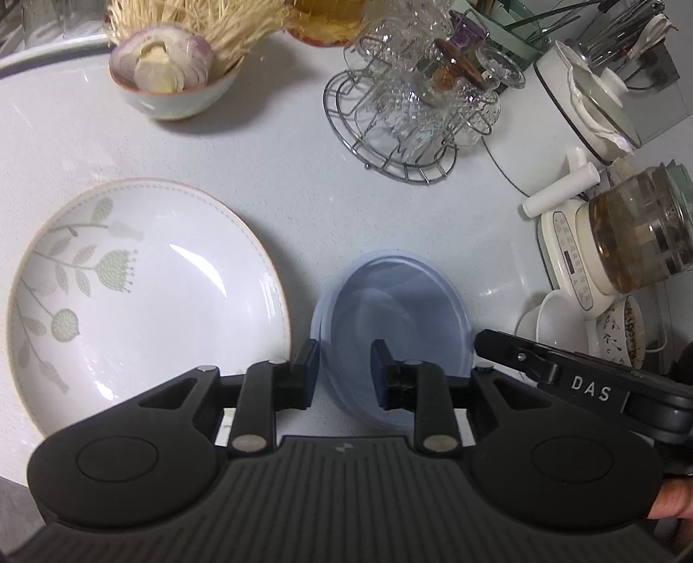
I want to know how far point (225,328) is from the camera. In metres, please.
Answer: 0.207
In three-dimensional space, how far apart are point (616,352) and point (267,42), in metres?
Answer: 0.628
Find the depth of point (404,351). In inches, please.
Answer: 8.7
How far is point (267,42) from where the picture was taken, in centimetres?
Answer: 31.3
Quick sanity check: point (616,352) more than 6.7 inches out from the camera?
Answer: Yes.
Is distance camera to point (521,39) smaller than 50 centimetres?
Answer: Yes.
